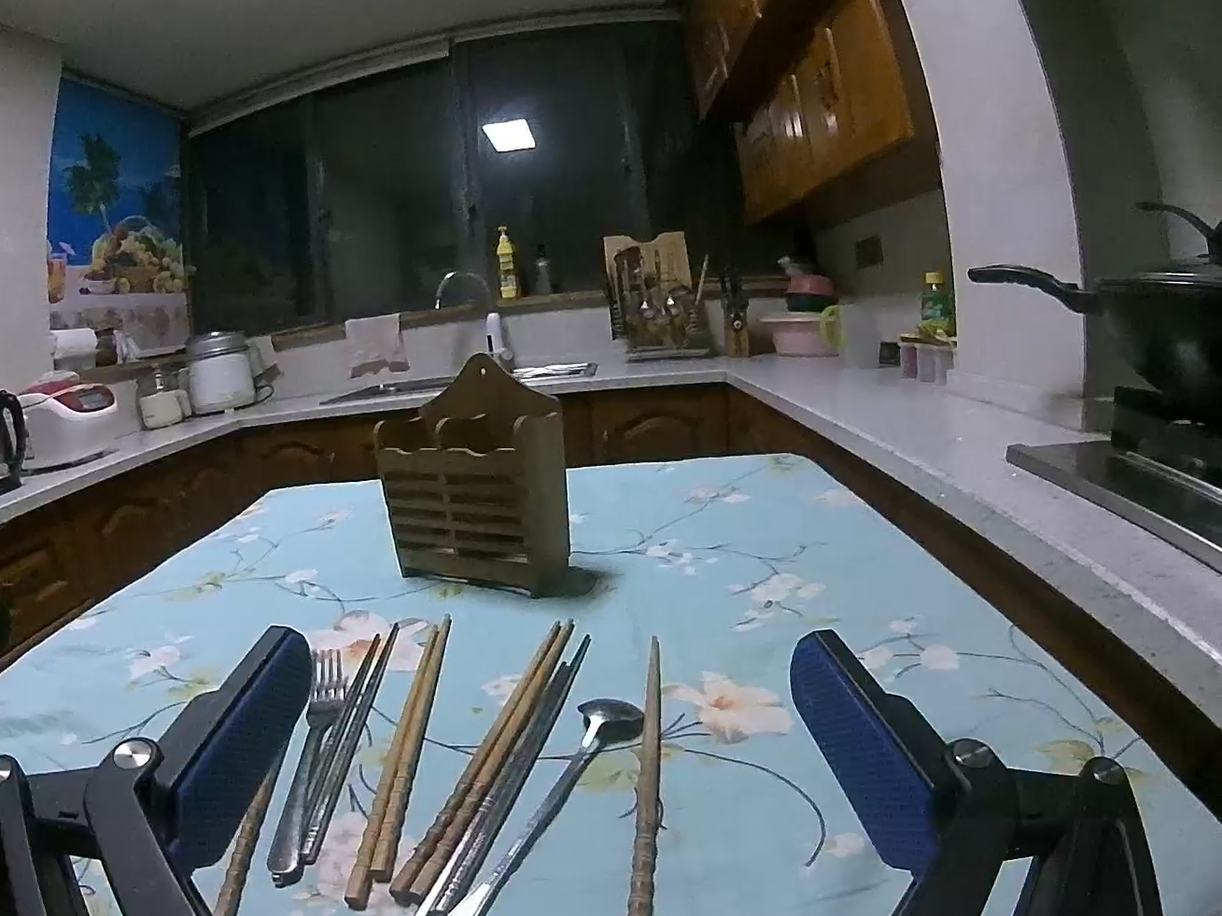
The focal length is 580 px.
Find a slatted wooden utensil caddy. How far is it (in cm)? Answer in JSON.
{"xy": [476, 471], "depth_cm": 43.6}
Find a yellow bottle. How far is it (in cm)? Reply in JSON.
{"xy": [507, 247], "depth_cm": 191.9}
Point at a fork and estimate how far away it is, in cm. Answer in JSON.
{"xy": [330, 690], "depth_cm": 32.6}
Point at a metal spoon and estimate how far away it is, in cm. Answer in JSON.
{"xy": [611, 720], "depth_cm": 28.2}
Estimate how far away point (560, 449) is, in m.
0.466
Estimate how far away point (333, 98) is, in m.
2.019
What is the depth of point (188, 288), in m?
2.180
